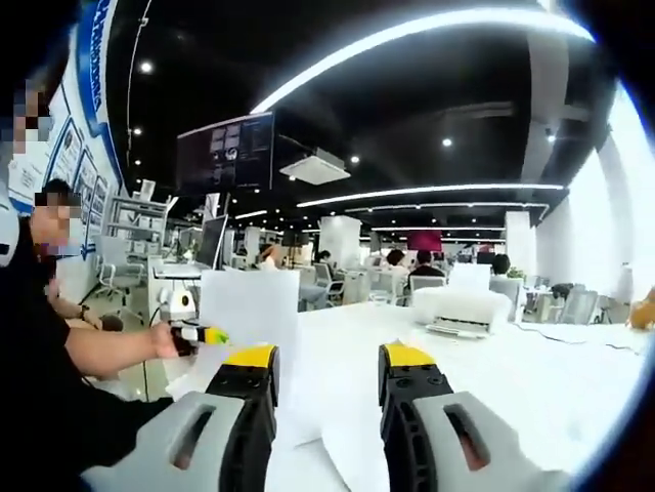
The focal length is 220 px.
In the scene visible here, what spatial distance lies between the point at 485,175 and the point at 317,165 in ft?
10.469

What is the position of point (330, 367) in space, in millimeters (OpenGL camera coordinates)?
(5, -267, -437)

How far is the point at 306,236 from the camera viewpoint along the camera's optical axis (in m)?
5.425

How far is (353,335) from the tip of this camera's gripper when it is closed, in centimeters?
58.6

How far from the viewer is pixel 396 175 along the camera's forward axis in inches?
155.01

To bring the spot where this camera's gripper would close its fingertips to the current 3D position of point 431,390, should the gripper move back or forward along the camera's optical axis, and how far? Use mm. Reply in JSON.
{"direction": "back", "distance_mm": 64}

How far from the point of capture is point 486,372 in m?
0.348

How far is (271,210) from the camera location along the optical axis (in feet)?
18.129

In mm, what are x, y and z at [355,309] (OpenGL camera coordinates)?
(141, -304, -1063)

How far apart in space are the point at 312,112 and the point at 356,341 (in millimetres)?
2759

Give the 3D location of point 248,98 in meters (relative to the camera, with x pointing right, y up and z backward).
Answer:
(-1.003, 1.889, -2.093)

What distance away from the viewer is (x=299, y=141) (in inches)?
121.80

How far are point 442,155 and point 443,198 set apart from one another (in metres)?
1.860

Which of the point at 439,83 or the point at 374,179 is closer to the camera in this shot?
the point at 439,83

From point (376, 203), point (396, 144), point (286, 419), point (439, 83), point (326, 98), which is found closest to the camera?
point (286, 419)

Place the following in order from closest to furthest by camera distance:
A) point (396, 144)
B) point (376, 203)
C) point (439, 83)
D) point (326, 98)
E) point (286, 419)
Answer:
point (286, 419)
point (439, 83)
point (326, 98)
point (396, 144)
point (376, 203)

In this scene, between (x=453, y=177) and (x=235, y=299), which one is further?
(x=453, y=177)

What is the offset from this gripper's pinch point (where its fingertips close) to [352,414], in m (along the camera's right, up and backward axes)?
(0.027, -0.206, -0.138)

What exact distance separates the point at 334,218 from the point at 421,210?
93.86 inches

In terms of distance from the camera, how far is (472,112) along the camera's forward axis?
1828 mm

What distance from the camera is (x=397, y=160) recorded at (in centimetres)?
339.8

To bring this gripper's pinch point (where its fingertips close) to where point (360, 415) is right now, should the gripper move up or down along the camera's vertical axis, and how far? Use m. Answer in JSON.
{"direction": "down", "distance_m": 0.206}

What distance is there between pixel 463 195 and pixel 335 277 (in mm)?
3479

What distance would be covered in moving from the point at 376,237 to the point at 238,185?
5.107 m

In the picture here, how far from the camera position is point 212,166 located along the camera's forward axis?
2.715 feet

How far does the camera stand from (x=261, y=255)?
2.829 metres

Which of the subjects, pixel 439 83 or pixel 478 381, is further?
pixel 439 83
